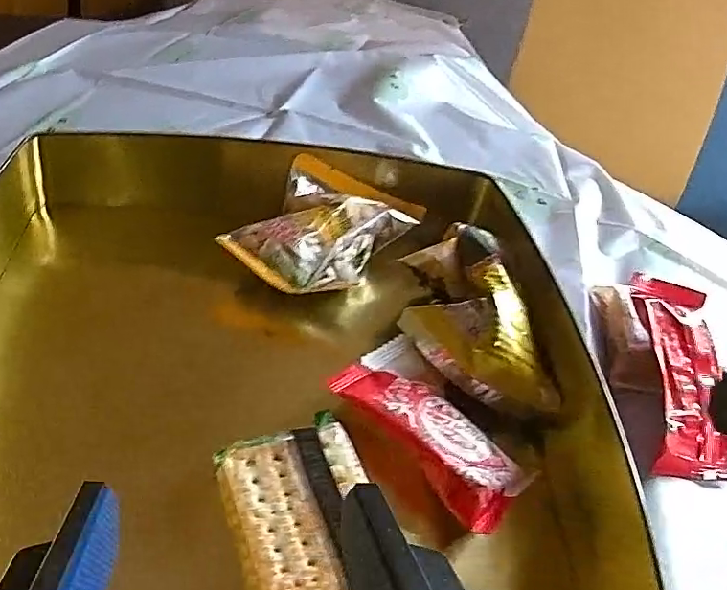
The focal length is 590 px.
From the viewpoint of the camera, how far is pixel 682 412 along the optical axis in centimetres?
27.7

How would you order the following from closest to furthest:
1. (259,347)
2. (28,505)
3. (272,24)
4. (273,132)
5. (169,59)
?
1. (28,505)
2. (259,347)
3. (273,132)
4. (169,59)
5. (272,24)

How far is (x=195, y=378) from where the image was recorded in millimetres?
246

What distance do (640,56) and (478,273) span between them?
33.92 inches

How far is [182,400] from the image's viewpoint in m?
0.236

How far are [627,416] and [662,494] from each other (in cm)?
5.0

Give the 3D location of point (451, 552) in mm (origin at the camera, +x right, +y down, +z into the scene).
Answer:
(38, 98, 213)

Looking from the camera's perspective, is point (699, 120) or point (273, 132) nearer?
point (273, 132)

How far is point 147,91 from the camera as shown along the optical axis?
440 mm

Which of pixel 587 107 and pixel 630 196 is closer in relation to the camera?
pixel 630 196

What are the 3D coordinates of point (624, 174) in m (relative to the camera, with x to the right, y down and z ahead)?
(0.483, -0.219, 0.988)

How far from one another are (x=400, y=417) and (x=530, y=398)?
6.4 cm

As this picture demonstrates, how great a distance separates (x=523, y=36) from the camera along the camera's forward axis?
930 mm

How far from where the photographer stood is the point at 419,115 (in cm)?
49.4

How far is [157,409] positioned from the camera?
9.05 inches

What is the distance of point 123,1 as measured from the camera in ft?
3.782

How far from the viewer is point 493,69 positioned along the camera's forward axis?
3.176ft

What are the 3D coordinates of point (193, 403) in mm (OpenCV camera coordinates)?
(-70, 46, 237)

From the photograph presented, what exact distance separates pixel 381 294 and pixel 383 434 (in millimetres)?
87

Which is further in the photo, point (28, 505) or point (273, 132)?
point (273, 132)

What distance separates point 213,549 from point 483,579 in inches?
4.11

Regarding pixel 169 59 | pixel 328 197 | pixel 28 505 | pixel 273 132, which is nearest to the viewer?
pixel 28 505
